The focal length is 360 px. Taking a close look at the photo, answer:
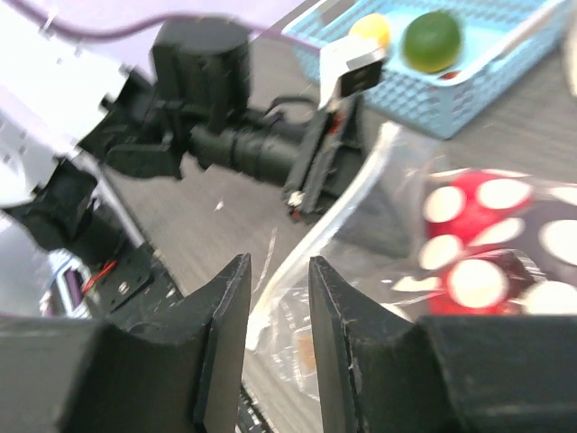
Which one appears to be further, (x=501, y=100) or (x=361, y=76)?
(x=501, y=100)

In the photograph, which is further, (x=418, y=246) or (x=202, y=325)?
(x=418, y=246)

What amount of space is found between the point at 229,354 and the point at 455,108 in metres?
0.37

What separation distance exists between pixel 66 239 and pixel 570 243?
0.45 meters

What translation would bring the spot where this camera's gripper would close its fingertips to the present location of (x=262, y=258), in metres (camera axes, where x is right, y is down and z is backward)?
(-0.021, 0.024, -0.244)

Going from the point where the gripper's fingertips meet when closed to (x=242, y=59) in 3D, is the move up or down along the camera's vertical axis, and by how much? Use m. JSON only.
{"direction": "up", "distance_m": 0.129}

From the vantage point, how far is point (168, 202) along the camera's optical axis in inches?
20.02

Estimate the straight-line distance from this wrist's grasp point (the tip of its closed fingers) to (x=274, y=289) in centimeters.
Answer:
9.7

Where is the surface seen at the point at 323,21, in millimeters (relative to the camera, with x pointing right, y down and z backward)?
(60, -303, -534)

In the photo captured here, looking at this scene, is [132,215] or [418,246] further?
[132,215]

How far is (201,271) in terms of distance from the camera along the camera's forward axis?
1.356 ft

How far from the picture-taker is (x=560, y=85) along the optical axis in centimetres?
38.9

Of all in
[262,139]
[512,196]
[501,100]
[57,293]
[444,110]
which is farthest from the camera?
[57,293]

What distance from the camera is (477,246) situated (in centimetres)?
22.1

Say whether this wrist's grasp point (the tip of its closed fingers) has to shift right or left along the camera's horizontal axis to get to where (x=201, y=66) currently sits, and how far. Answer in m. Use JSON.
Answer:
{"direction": "left", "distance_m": 0.053}

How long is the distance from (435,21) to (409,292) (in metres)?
0.38

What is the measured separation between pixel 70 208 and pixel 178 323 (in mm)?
372

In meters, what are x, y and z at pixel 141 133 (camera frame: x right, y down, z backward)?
(-0.113, -0.069, -0.280)

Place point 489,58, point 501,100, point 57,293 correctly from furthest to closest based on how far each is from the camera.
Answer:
1. point 57,293
2. point 501,100
3. point 489,58

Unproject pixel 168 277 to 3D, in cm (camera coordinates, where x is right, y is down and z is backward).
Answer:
(-13.9, 6.8, -42.6)

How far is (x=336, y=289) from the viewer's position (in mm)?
103

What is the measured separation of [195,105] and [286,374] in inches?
9.34

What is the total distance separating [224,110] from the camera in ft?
0.87

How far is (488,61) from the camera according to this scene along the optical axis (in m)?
0.33

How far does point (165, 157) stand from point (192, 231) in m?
0.18

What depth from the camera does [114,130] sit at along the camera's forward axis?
0.903 ft

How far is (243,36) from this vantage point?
9.45 inches
